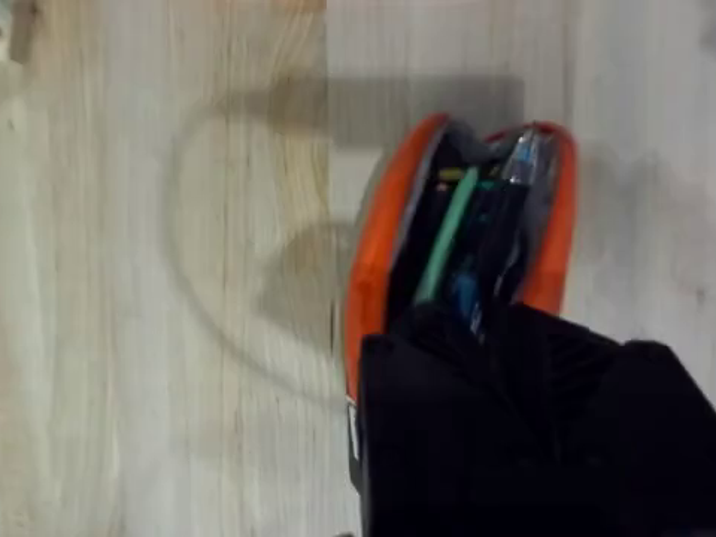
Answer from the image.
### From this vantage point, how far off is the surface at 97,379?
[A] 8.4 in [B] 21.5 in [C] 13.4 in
C

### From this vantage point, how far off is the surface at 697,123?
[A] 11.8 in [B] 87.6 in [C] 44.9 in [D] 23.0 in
A

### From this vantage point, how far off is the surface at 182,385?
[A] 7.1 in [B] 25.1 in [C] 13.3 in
C

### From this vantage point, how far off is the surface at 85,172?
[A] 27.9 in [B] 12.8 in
B

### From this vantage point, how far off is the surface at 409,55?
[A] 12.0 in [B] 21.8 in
A

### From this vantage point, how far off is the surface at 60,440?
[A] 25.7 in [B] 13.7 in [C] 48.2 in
B

